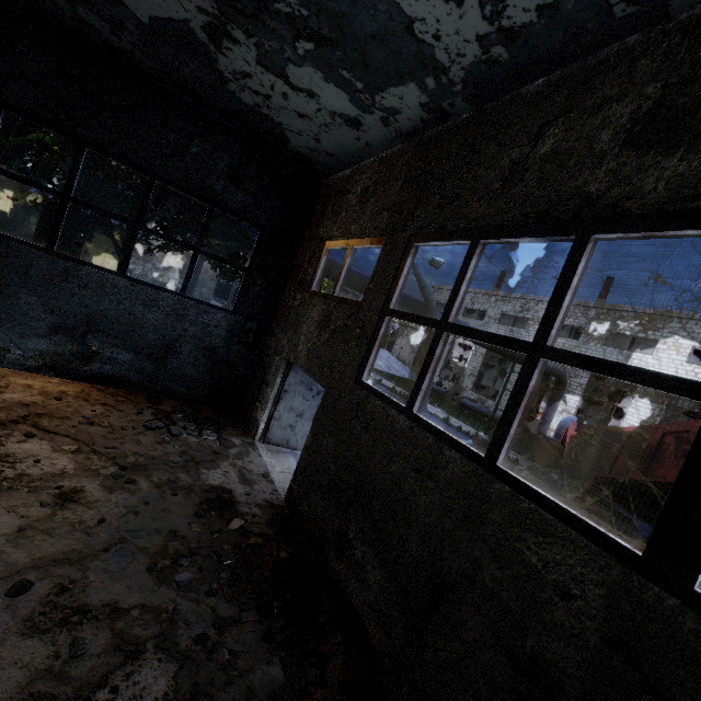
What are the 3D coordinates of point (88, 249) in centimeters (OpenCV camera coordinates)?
(-1911, -738, 2553)

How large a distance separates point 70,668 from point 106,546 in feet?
4.64

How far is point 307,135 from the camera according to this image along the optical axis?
749 cm

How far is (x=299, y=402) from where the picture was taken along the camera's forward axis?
8.66 m

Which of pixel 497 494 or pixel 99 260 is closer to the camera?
pixel 497 494

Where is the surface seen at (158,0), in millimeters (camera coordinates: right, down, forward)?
(-2830, -5152, 5160)

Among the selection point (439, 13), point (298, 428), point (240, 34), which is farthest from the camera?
point (298, 428)

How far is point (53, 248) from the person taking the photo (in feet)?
24.3

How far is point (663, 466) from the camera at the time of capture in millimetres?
8383

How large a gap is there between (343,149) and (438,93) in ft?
9.96

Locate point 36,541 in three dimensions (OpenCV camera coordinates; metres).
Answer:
(-3.46, 2.11, 3.86)

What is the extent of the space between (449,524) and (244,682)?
2.40 metres

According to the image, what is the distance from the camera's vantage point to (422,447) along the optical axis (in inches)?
159

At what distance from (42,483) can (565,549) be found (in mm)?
6119

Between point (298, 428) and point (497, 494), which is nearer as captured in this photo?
point (497, 494)

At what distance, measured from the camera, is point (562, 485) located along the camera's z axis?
513 inches

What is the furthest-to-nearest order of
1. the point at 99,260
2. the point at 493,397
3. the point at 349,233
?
the point at 493,397 → the point at 99,260 → the point at 349,233

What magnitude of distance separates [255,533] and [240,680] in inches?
82.5

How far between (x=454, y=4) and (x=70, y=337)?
29.8ft

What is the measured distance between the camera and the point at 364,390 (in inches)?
209

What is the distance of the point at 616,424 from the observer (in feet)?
124

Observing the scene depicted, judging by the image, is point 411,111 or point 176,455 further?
point 176,455

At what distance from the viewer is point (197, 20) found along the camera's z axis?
17.3 ft
